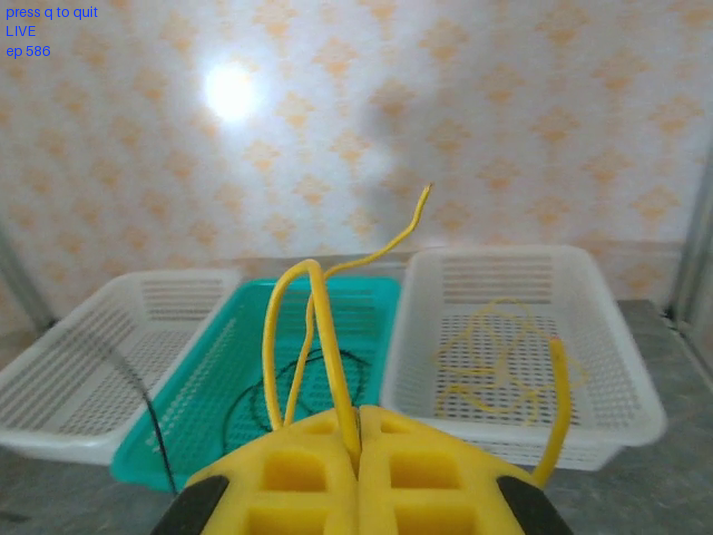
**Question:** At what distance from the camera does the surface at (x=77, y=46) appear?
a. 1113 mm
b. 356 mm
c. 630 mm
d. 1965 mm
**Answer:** c

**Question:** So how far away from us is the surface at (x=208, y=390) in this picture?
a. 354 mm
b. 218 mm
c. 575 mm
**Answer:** c

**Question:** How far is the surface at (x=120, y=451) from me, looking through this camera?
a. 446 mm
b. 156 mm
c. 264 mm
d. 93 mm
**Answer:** a

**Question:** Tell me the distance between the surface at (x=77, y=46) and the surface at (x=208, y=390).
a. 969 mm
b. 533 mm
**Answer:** b

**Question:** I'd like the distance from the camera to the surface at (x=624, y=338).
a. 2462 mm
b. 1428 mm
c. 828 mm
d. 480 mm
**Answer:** d

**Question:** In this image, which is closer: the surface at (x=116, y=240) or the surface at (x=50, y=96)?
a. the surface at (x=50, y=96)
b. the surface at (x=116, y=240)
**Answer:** a

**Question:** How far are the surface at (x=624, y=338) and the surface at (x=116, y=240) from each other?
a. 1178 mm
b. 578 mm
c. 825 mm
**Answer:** c

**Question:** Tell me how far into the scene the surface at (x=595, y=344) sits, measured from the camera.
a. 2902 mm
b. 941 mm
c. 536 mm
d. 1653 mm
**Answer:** c

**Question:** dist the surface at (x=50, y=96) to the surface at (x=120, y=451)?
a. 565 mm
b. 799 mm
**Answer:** a

